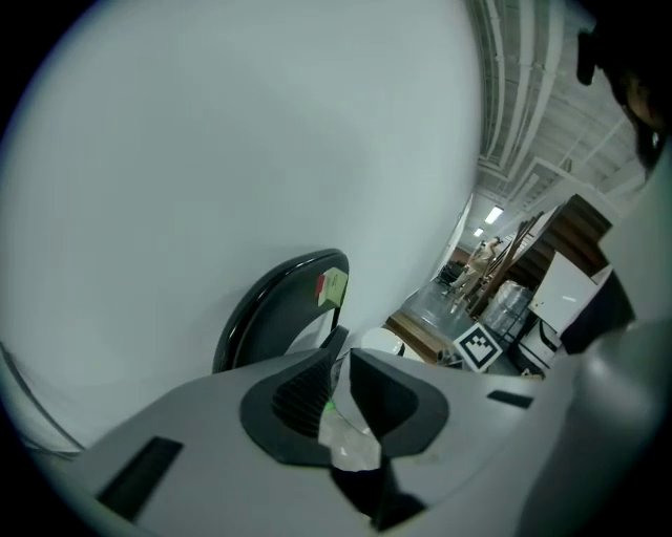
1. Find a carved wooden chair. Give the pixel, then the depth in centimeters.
No carved wooden chair in view, so I can't say.
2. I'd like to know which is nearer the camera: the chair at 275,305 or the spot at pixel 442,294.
The closer one is the chair at 275,305.
